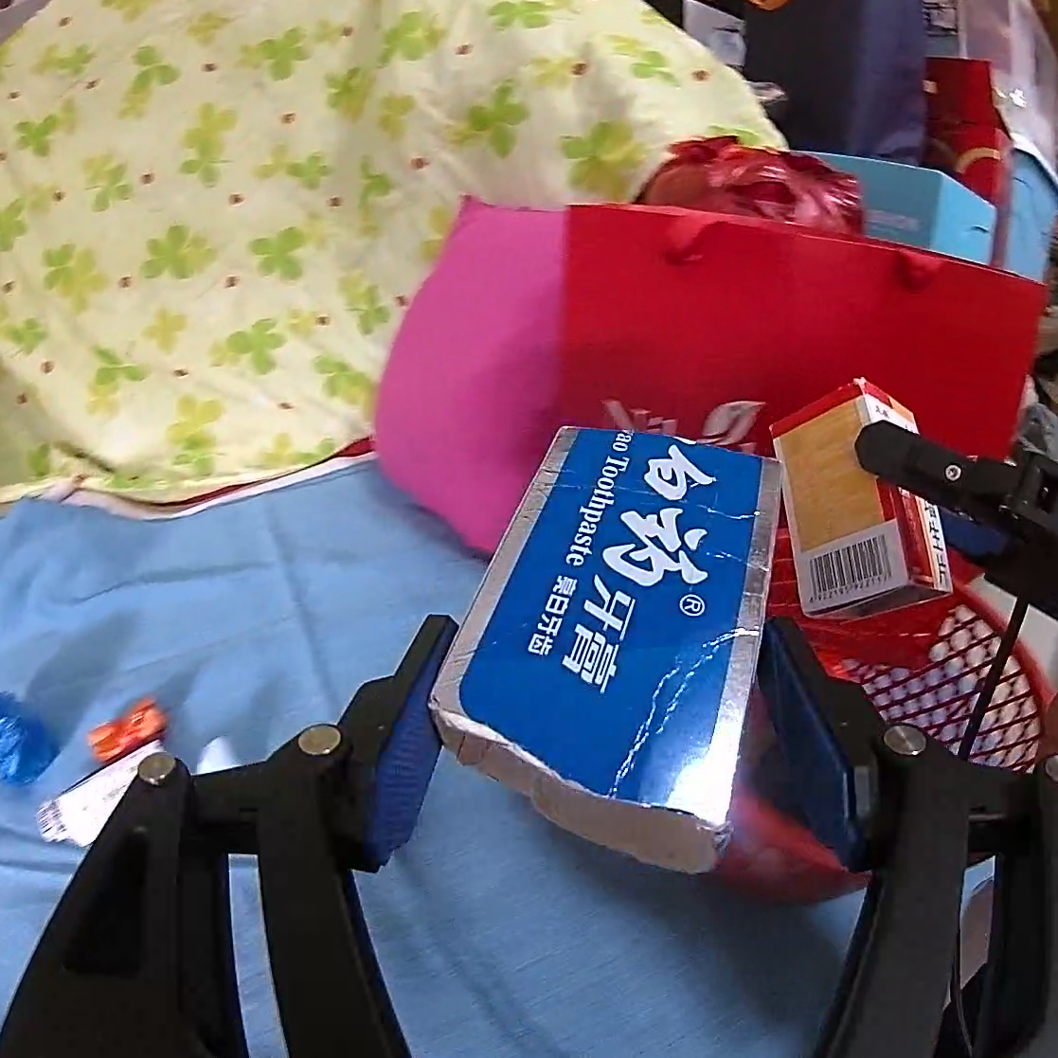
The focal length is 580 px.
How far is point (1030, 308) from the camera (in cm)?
28.5
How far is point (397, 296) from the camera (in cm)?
84.3
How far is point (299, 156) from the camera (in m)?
0.778
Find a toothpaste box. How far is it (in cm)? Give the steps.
Location: (617, 614)
Opposite edges: (467, 612), (755, 670)
Size in the image = sqrt((755 - 467)**2 + (670 - 612)**2) = 294 px
Real size ~ 5.5 cm
Depth = focal length * real size / size in the image = 580 * 5.5 / 294 = 10.9 cm
